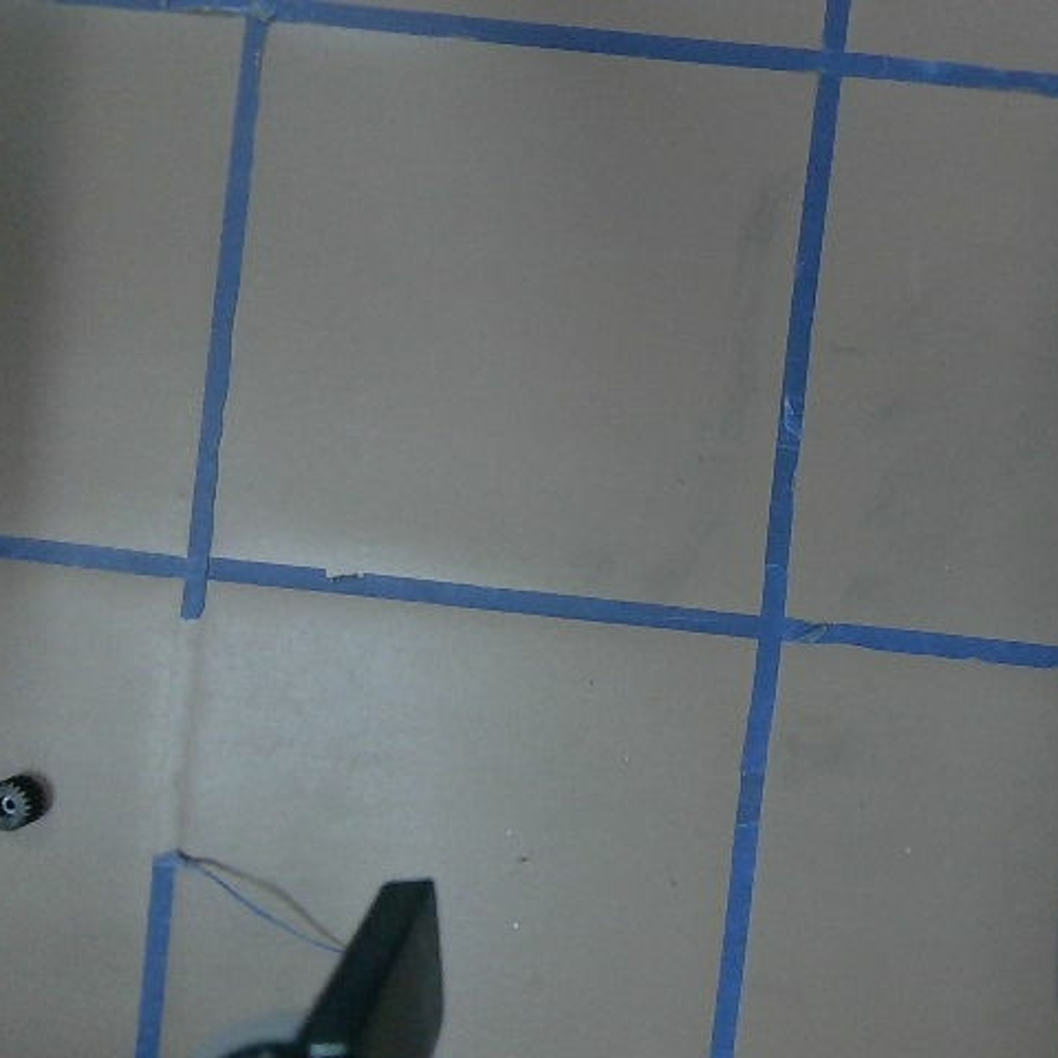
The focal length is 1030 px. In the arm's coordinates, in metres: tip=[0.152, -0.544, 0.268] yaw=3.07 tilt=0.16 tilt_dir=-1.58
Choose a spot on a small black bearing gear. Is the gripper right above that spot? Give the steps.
Small black bearing gear: pixel (14, 803)
Going straight down, the gripper lands at: (706, 696)
Gap right in the image: about -0.298 m
Gap up in the image: about -0.040 m
Image right, in the arm's axes = (cos(yaw), sin(yaw)) = (cos(3.07), sin(3.07)) = (-0.997, 0.072)
Image up, in the arm's axes = (-sin(yaw), cos(yaw)) = (-0.072, -0.997)
Move = gap right * image right + gap up * image up = -0.298 * (-0.997, 0.072) + (-0.040) * (-0.072, -0.997) = (0.300, 0.018) m
Goal = tip + move = (0.152, -0.544) + (0.300, 0.018) = (0.452, -0.526) m
Distance to move = sqrt(0.300^2 + 0.018^2) = 0.301 m
Lined up (within 0.02 m)? 0.301 >= 0.02, so no
